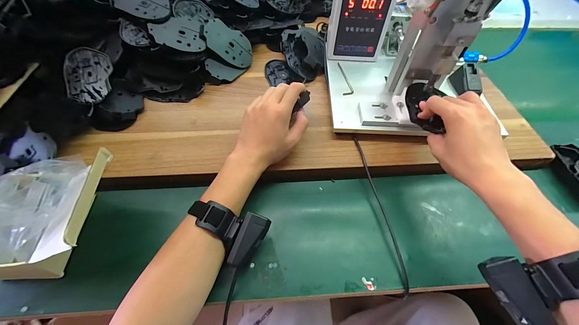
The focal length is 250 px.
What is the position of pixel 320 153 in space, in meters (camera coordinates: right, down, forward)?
(0.053, -0.015, 0.437)

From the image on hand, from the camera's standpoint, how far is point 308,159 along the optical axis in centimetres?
42.9

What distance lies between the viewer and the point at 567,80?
988 millimetres

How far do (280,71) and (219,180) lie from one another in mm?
324

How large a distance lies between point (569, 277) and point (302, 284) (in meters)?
0.270

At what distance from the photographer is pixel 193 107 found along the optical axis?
0.500 m

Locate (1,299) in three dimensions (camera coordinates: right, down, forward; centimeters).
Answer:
(-36.4, 17.3, 32.1)

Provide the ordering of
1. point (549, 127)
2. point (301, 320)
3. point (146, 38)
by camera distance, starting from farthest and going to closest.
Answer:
point (549, 127)
point (146, 38)
point (301, 320)

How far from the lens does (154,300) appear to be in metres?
0.278

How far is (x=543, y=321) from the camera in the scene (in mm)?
240

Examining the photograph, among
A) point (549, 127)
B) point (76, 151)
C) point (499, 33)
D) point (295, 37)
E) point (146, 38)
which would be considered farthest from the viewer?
point (549, 127)

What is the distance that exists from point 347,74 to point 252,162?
304mm

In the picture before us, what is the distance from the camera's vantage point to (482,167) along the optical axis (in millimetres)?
297

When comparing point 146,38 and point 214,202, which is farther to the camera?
point 146,38

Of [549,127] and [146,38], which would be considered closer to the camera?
[146,38]

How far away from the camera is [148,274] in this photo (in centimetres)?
29.6

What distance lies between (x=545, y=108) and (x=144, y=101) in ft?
4.824

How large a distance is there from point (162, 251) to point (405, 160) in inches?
15.17

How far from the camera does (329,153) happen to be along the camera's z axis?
1.443 ft

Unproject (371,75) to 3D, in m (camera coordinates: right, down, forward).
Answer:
(0.172, -0.183, 0.534)

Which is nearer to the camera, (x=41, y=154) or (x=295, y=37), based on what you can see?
(x=41, y=154)

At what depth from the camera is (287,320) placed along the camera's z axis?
1.476 ft

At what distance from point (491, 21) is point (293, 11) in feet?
2.057
